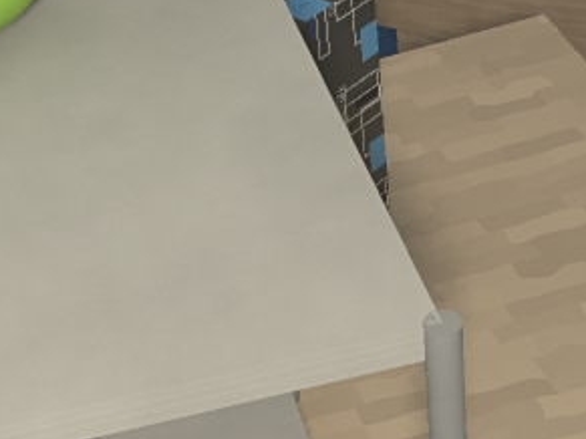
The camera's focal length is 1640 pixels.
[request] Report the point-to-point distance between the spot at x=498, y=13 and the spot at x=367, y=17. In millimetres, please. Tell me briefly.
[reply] About 678 millimetres apart.
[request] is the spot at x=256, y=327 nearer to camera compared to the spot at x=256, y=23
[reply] Yes
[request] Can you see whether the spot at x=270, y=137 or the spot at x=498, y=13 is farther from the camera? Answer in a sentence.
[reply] The farther one is the spot at x=498, y=13.
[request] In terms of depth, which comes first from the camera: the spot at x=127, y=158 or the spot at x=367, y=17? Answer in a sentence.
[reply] The spot at x=127, y=158 is closest.
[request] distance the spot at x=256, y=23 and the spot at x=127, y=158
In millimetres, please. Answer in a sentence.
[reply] My estimate is 82 millimetres.
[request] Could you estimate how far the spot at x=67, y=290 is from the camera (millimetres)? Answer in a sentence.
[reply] It's roughly 466 millimetres from the lens.
